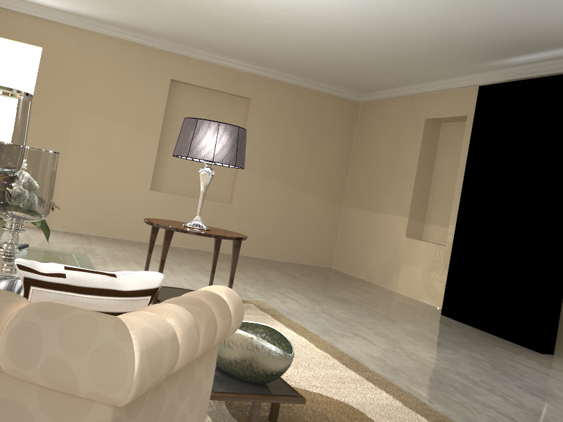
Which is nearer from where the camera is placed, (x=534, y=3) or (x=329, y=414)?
(x=329, y=414)

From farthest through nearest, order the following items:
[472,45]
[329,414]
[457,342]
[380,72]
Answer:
[380,72] → [472,45] → [457,342] → [329,414]

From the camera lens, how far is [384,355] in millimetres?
3651

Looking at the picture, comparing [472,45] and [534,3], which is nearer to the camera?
[534,3]

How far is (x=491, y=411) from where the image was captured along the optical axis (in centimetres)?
291

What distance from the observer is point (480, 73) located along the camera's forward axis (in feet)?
19.8

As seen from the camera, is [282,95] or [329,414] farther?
[282,95]

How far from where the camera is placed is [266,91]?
7624 mm

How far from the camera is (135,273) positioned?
4.06 ft

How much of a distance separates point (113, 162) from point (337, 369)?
4667 mm

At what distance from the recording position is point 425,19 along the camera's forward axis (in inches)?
186

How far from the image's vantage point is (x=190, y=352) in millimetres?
1174

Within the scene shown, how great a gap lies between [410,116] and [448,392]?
4499 mm

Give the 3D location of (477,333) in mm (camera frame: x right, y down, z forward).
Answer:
(1581, 982, 5047)

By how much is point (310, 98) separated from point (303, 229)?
1692mm

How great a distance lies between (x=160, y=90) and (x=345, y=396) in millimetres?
5236

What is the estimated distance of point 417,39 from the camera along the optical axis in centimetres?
531

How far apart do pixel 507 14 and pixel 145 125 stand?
13.9ft

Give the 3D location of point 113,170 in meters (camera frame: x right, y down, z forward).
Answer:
(-1.92, -0.47, 6.99)

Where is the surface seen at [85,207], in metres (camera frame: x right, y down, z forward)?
(-2.20, -0.04, 6.91)

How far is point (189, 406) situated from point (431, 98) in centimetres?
592

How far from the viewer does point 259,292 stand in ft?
16.7

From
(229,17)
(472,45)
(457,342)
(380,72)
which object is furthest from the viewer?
(380,72)
